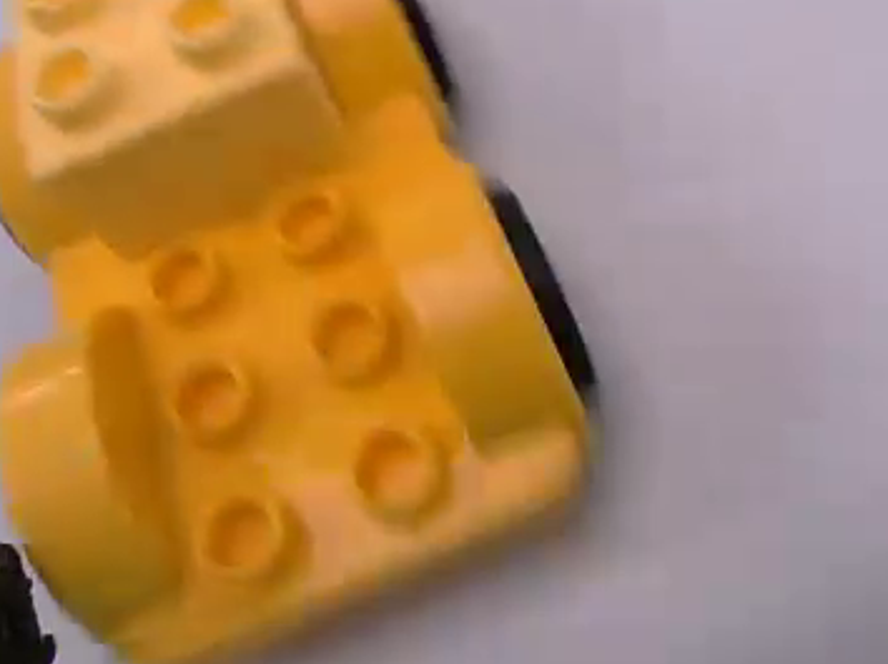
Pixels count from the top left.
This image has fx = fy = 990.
Is the light yellow block near <179, 61> sitting left or right of the fingertips?
left
what's the forward distance to the light yellow block near <179, 61> from the fingertips along the gripper's axis
Use mm. Just the number.
36
Is moving up or moving down in the wrist cam view what aims the gripper at the light yellow block near <179, 61>?
up
